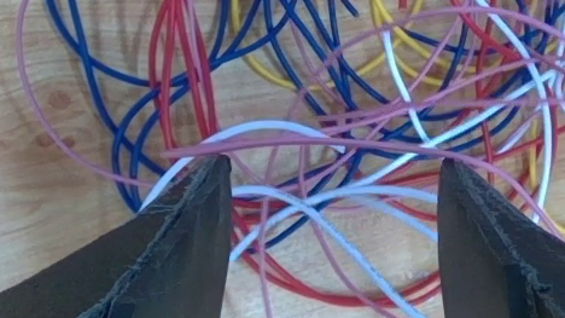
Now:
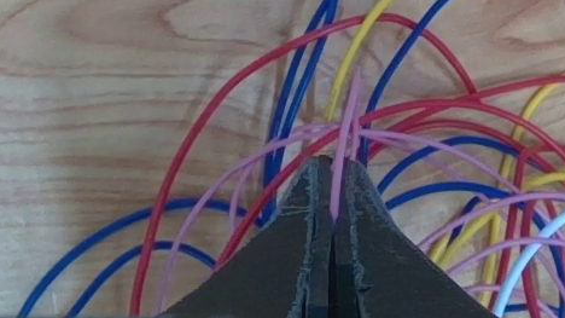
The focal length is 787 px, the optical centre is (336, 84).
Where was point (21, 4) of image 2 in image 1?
out of view
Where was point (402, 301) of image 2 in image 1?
on the gripper
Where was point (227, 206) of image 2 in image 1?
out of view
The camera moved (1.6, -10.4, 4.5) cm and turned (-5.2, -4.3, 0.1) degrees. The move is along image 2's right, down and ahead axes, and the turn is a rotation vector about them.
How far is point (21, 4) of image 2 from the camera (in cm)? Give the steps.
In image 1: out of view, so can't triangulate
Depth by eye ≈ 16.4 cm
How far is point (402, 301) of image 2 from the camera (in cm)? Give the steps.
In image 1: it moves with the camera, so can't triangulate
Depth by eye ≈ 8.2 cm
